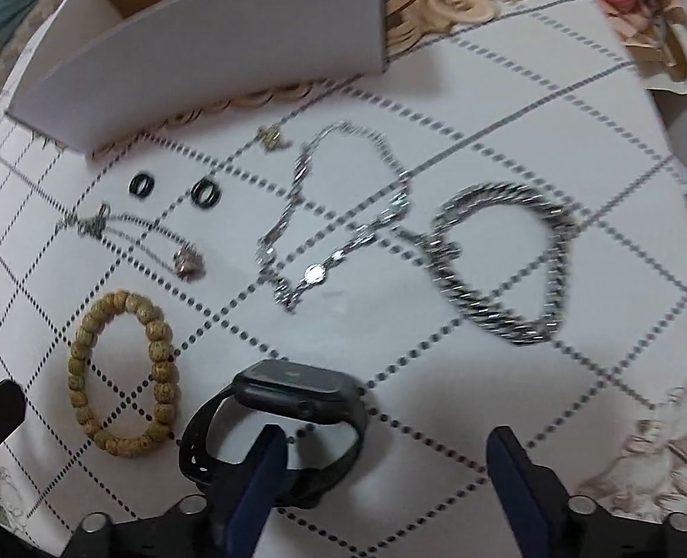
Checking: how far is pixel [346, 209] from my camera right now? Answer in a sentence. By my estimate, pixel [346, 209] is 5.7 inches from the camera.
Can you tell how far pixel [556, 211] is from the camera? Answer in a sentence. The depth at pixel [556, 211] is 5.2 inches.
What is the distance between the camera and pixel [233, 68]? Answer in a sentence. The camera sees pixel [233, 68] at a depth of 5.5 inches.
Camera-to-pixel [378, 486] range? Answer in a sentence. In this image, the depth of pixel [378, 486] is roughly 4.9 inches.
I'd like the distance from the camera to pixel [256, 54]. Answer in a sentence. The camera sees pixel [256, 54] at a depth of 5.3 inches.
